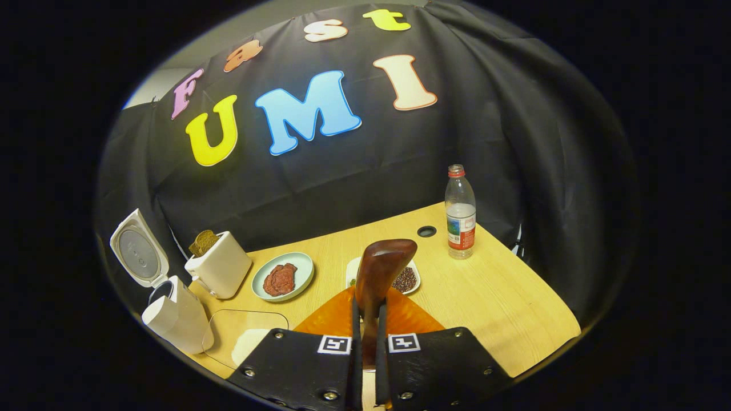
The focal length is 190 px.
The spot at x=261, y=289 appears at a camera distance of 389 mm.
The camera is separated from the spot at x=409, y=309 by 95 mm.
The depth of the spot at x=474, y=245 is 361 mm.
